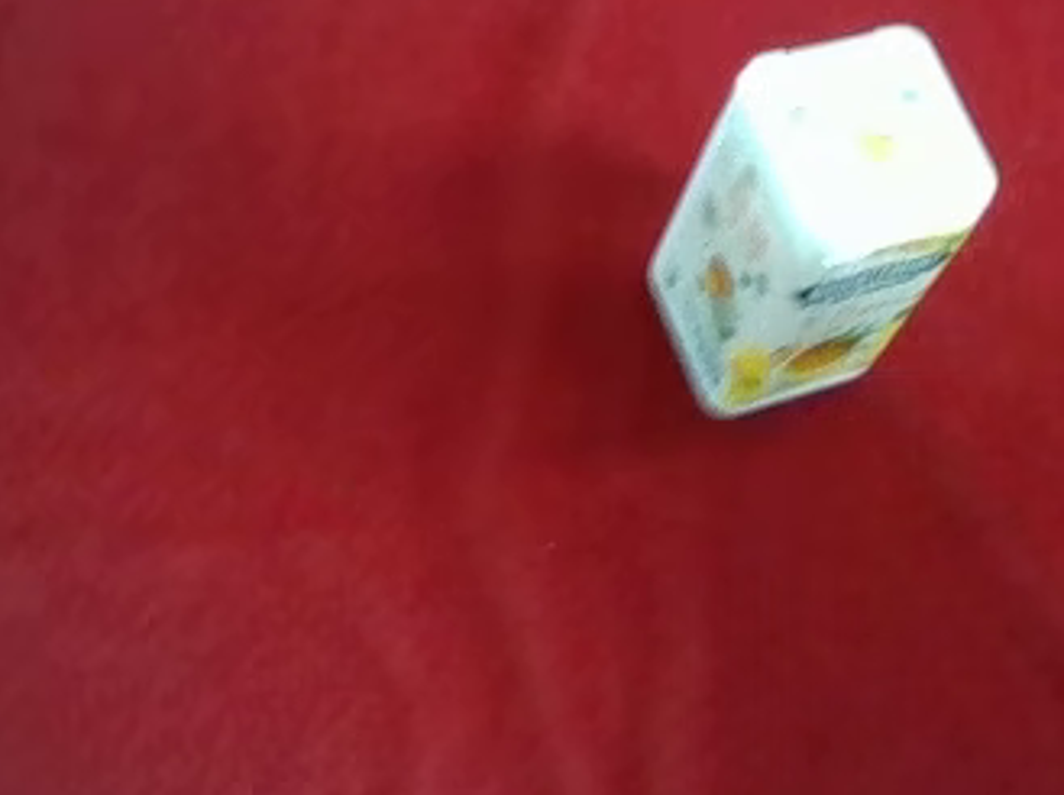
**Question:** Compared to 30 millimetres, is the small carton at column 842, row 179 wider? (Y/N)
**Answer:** Y.

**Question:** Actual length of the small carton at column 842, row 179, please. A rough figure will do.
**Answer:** Approx. 90 millimetres.

